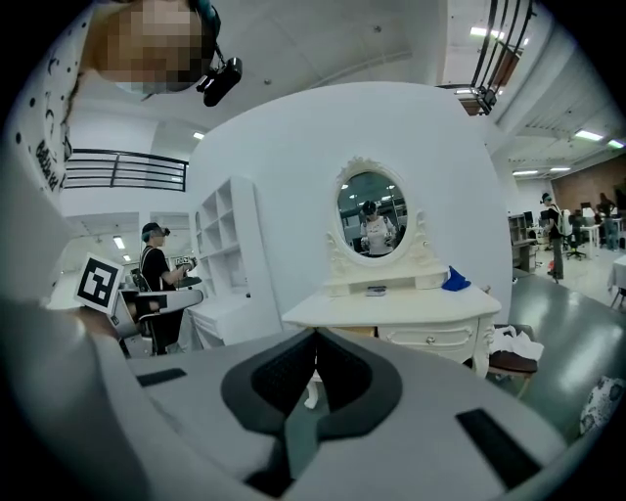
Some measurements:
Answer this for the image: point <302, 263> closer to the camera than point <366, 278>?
no
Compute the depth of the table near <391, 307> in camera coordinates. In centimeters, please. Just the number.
60.1
